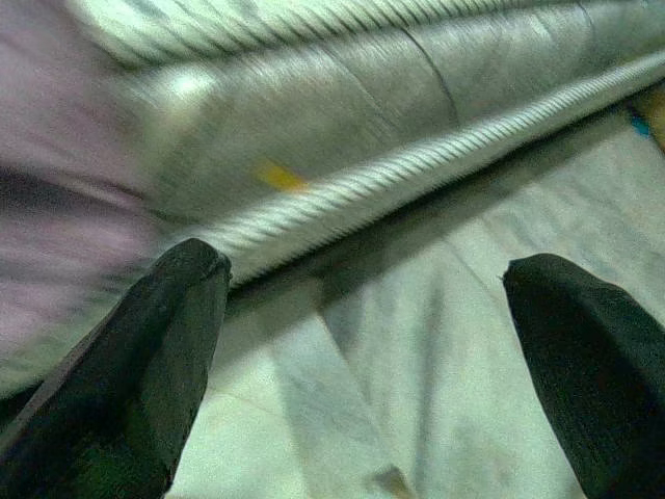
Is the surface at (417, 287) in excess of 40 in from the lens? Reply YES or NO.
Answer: NO
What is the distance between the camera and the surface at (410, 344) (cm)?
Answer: 65.7 cm
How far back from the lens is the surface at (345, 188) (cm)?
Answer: 20.6 cm
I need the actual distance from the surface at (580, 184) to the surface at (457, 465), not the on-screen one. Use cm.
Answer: 71.1 cm
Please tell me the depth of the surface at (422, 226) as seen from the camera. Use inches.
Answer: 29.7 in
